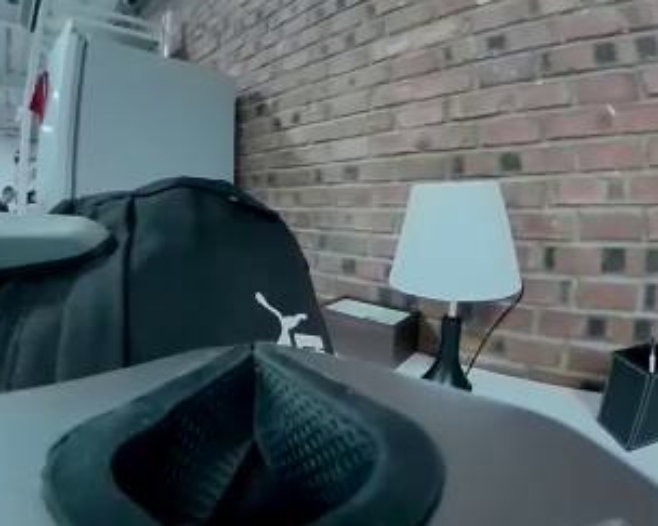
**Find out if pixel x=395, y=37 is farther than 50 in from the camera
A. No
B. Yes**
A

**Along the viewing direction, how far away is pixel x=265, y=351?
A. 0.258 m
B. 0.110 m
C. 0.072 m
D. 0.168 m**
B

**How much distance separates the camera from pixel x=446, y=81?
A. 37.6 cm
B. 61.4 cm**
B

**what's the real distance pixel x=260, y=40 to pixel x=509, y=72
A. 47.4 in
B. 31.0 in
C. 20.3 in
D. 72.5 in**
B

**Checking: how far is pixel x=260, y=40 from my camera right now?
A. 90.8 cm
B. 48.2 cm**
A

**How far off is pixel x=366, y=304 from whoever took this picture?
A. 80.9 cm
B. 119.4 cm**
A

